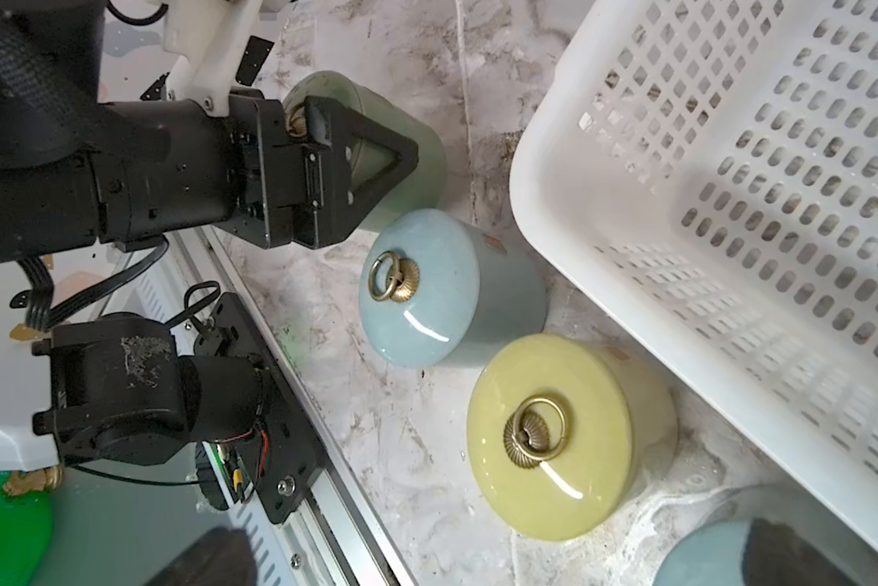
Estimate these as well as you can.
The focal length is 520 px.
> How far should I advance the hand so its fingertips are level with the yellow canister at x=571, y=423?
roughly 0.096 m
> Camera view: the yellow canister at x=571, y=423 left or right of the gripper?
right
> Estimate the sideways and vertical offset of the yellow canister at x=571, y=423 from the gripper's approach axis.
0.027 m right, 0.062 m down
